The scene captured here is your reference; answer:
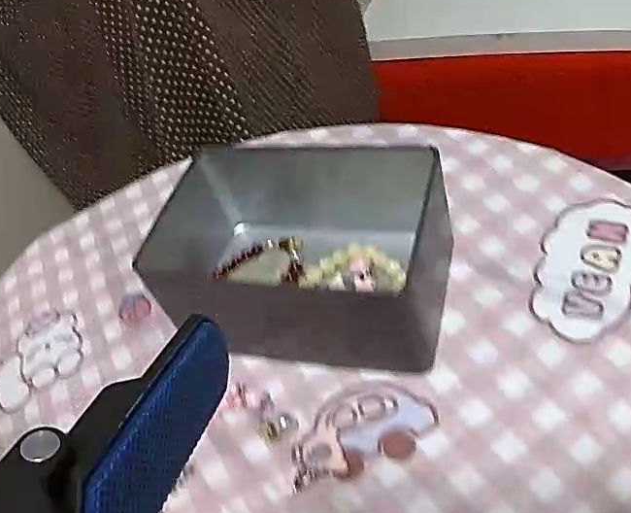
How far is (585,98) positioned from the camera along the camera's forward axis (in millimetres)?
1045

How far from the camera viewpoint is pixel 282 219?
370mm

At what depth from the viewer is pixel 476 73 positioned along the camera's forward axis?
107.0 centimetres

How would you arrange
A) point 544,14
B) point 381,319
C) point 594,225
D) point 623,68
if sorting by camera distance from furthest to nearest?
1. point 544,14
2. point 623,68
3. point 594,225
4. point 381,319

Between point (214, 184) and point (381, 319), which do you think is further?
point (214, 184)

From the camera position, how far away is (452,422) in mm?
267

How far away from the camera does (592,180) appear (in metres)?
0.334

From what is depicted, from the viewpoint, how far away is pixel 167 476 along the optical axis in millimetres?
95

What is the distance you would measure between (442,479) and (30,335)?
282mm

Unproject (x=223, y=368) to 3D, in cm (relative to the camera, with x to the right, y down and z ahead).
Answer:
(-1.9, 2.3, 12.1)

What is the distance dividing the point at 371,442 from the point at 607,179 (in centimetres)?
21.0

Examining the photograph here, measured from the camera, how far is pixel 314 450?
10.87 inches

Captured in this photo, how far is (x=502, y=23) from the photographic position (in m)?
1.062

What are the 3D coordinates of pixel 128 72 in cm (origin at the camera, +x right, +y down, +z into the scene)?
(-25.7, -22.9, 74.6)

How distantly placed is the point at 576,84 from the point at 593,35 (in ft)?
0.332

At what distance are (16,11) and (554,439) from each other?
85.9 cm

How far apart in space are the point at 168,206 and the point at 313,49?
684mm

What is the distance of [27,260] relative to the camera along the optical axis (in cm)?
43.1

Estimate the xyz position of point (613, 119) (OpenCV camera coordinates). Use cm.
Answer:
(58.6, -26.4, 106.3)

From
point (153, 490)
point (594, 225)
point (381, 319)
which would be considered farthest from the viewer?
point (594, 225)

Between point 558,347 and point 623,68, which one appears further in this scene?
point 623,68

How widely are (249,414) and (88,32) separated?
62.6 cm

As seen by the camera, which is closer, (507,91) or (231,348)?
(231,348)
